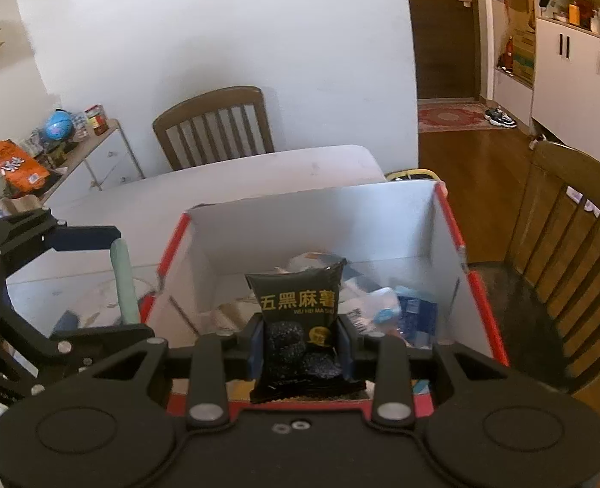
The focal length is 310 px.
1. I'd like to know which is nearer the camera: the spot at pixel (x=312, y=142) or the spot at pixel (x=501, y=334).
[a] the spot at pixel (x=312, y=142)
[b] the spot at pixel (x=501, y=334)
b
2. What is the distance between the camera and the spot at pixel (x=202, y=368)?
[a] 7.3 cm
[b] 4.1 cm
a
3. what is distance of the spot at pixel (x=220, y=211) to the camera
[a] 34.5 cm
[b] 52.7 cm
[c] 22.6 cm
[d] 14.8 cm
a
